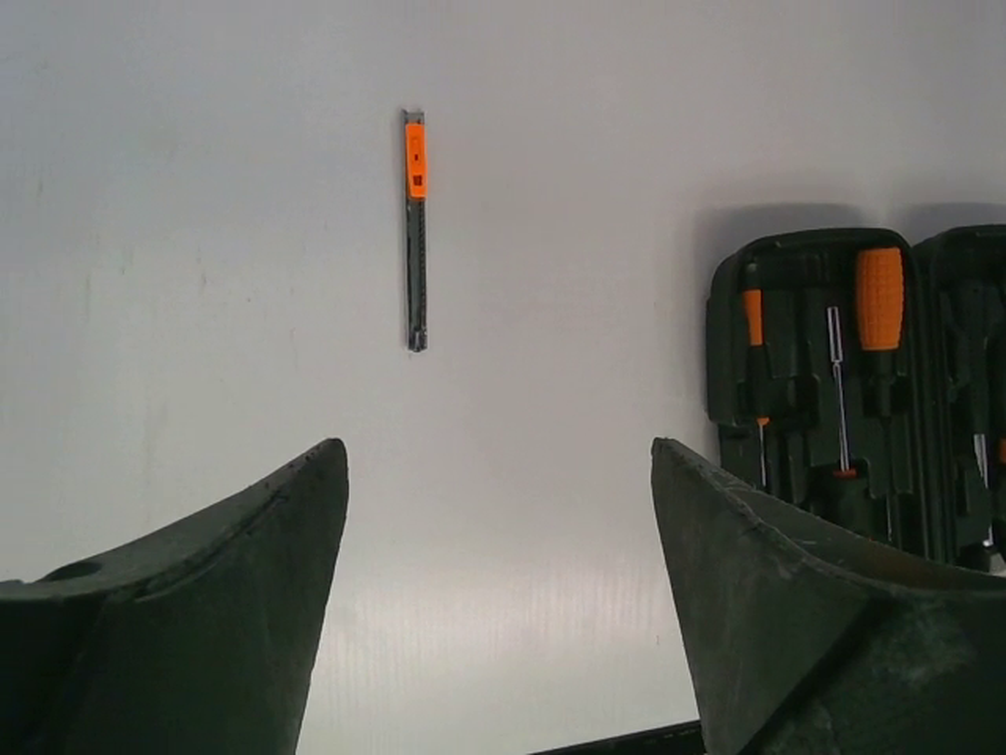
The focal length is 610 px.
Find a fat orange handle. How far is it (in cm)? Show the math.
Position in the image: (877, 266)
Edges: (880, 249), (880, 349)
Apparent span = 349 − 249 = 100 px
Actual span ≈ 6.3 cm
Depth = focal length × actual span / apparent span = 610 × 6.3 / 100 = 38.4 cm
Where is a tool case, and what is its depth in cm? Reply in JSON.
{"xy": [865, 326], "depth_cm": 38.4}
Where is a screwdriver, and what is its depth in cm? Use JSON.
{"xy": [752, 298], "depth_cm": 35.7}
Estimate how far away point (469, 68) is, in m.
0.331
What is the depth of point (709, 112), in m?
0.376
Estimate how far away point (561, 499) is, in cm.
34.9
